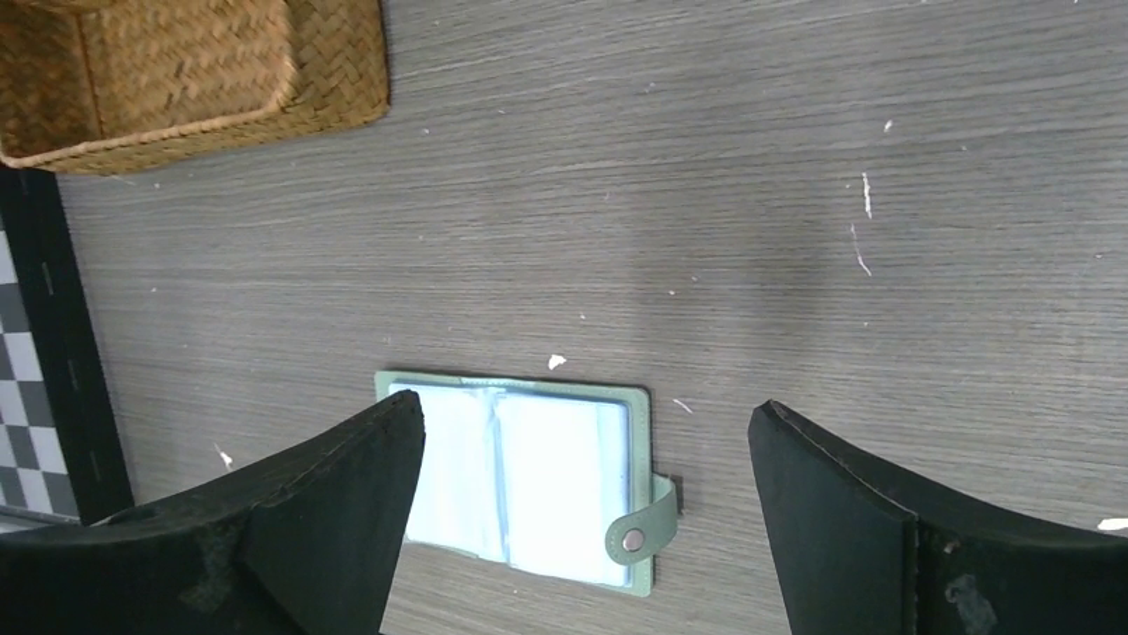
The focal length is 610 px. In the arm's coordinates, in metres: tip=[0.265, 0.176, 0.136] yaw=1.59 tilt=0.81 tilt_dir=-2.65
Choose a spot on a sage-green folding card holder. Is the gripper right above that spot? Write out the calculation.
Sage-green folding card holder: pixel (538, 484)
Where the gripper would land: (717, 332)
Offset right in the picture: about -0.086 m
Offset up in the picture: about -0.082 m
Picture right, in the arm's axes = (cos(yaw), sin(yaw)) = (cos(1.59), sin(1.59)) = (-0.019, 1.000)
Picture up, in the arm's axes = (-sin(yaw), cos(yaw)) = (-1.000, -0.019)
Move = offset right * picture right + offset up * picture up = -0.086 * (-0.019, 1.000) + (-0.082) * (-1.000, -0.019) = (0.084, -0.084) m
Target = tip + move = (0.265, 0.176) + (0.084, -0.084) = (0.349, 0.092) m
Distance to move = sqrt(0.084^2 + (-0.084)^2) = 0.119 m
Lined up (within 0.02 m)? 0.119 >= 0.02, so no
